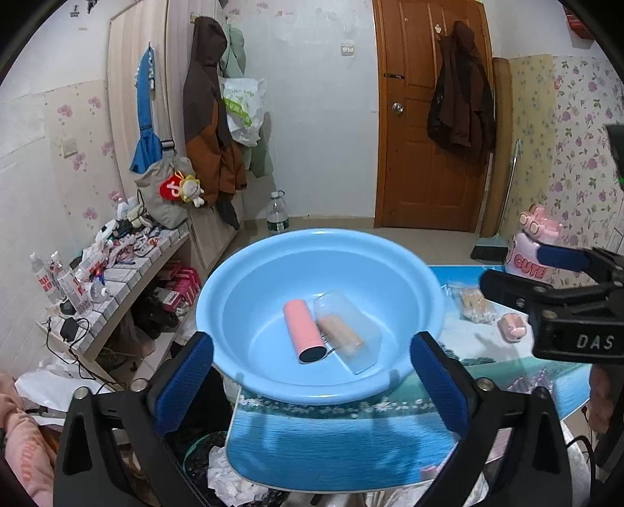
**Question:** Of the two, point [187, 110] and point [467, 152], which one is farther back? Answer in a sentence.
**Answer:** Looking at point [187, 110] and point [467, 152], the one further back is point [467, 152].

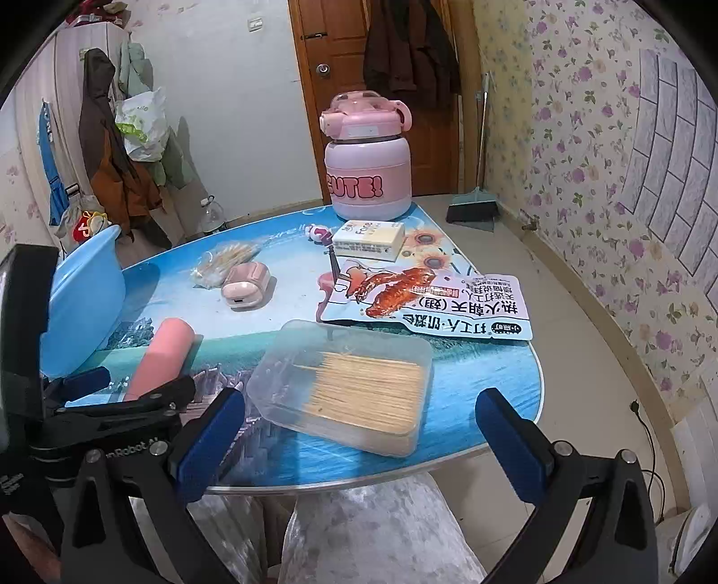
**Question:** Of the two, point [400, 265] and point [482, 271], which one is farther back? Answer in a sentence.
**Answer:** Looking at point [400, 265] and point [482, 271], the one further back is point [482, 271].

